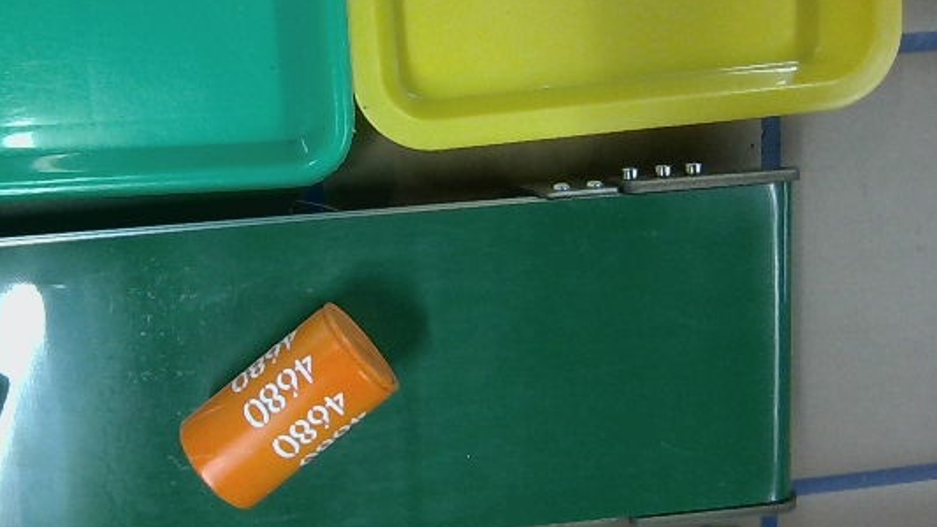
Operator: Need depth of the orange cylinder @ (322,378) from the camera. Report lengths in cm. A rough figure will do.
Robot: 33
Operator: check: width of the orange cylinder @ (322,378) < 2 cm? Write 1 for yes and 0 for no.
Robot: 0
